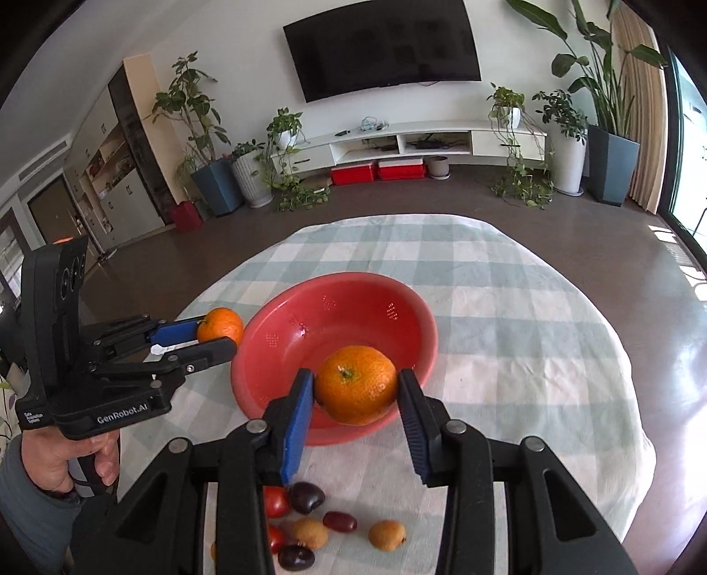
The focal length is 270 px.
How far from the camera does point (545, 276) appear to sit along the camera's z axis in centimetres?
30.4

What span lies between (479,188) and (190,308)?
1799 mm

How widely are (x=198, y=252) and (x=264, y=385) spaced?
81.49 inches

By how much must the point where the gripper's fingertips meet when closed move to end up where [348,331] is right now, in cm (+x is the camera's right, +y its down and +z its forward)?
(-0.8, -0.8, 18.4)

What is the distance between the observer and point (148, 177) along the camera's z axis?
7.147 ft

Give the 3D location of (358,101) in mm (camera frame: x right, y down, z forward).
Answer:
(28, -1572, 1634)

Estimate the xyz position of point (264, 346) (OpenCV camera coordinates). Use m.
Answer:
(-0.098, 0.044, 0.279)

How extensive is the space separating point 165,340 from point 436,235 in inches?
15.83

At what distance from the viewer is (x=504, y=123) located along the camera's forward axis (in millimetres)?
1211

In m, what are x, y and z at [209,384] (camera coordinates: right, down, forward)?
(-0.187, 0.100, 0.302)

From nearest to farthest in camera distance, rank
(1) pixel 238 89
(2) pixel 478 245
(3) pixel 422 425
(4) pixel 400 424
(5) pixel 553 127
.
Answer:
(3) pixel 422 425 < (4) pixel 400 424 < (2) pixel 478 245 < (5) pixel 553 127 < (1) pixel 238 89

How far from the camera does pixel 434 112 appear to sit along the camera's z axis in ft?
5.179

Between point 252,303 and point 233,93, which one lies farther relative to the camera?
point 233,93

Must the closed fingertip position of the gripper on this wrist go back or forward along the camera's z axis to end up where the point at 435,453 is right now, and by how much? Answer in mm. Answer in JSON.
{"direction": "back", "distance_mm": 59}

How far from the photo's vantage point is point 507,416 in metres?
0.200

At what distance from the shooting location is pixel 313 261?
44.7 cm

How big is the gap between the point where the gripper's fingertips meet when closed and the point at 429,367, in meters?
0.087

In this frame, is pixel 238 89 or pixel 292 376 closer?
pixel 292 376

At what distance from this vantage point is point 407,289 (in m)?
0.266

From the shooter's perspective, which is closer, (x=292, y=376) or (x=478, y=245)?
(x=292, y=376)

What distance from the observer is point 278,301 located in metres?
0.299

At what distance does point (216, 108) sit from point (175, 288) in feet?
5.672

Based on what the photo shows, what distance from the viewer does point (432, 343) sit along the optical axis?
8.34 inches

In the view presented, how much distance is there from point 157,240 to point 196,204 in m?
0.845

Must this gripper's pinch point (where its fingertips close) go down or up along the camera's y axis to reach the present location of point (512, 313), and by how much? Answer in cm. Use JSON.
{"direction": "up", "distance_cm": 2.8}

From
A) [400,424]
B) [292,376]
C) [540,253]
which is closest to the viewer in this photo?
[400,424]

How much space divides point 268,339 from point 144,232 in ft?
12.971
